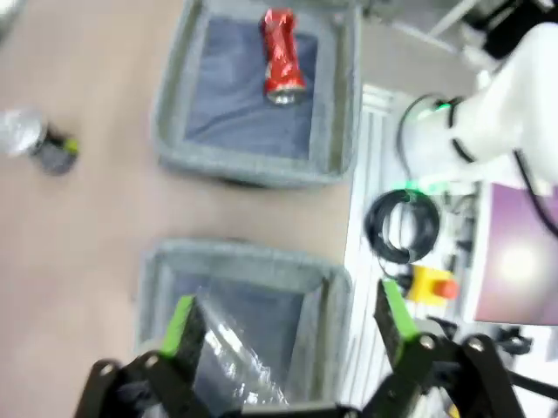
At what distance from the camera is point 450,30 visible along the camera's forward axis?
1.57 m

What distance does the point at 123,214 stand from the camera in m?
0.36

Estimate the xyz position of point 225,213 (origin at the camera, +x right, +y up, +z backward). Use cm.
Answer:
(-6.6, 0.0, -38.7)

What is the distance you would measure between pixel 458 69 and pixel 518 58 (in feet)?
5.18

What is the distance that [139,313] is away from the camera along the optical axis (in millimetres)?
259

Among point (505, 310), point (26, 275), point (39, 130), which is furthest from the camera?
point (505, 310)

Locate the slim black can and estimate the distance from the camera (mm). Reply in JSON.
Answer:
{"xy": [41, 144], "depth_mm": 244}

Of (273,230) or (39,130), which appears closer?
(39,130)

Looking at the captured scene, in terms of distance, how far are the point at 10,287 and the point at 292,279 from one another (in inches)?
15.26

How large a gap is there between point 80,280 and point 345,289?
1.057 feet

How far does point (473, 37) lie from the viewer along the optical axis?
1.58 metres

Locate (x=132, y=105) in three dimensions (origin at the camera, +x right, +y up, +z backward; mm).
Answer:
(-193, 143, -372)

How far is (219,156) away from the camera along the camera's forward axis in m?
0.38

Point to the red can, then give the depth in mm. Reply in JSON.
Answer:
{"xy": [282, 57], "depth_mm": 369}

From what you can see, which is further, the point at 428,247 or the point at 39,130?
the point at 428,247

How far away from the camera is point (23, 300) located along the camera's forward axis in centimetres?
31.2

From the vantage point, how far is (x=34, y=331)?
0.31 m

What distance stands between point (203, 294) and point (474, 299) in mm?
559

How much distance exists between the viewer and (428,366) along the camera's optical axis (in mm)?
80
